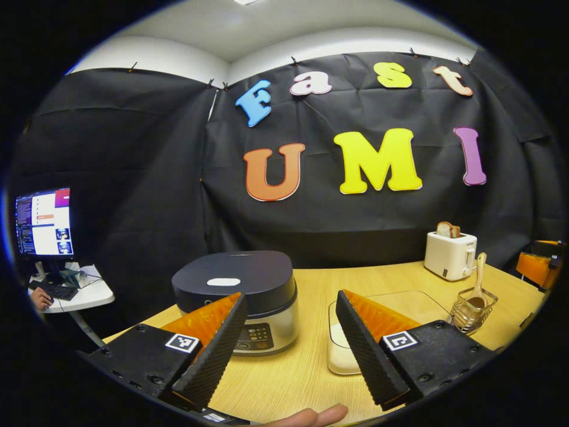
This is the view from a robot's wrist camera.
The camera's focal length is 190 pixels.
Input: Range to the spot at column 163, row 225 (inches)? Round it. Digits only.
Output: 30
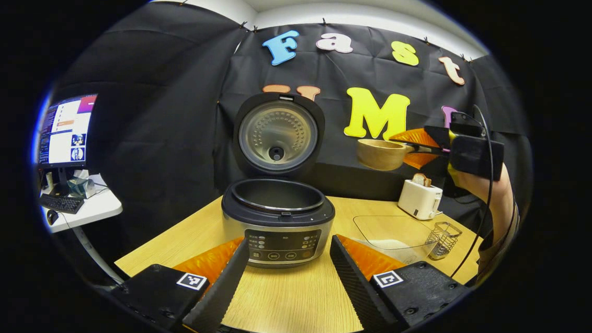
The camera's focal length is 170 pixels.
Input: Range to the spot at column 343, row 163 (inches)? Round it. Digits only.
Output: 30
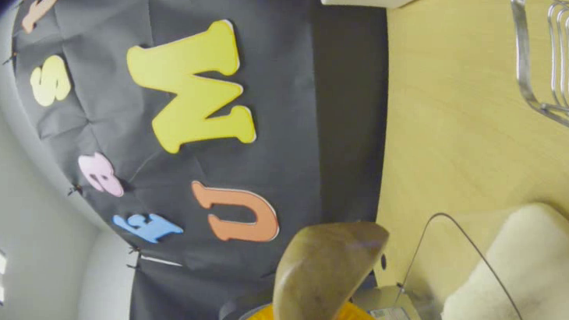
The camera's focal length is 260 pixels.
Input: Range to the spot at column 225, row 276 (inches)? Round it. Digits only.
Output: 43
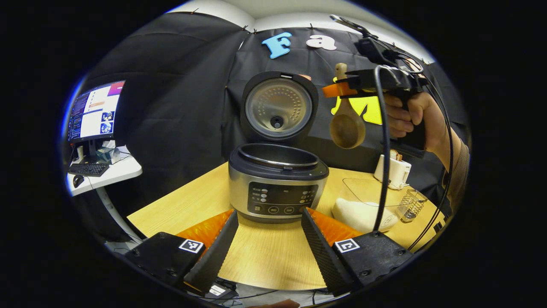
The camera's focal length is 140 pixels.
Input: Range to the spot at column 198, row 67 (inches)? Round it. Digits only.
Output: 24
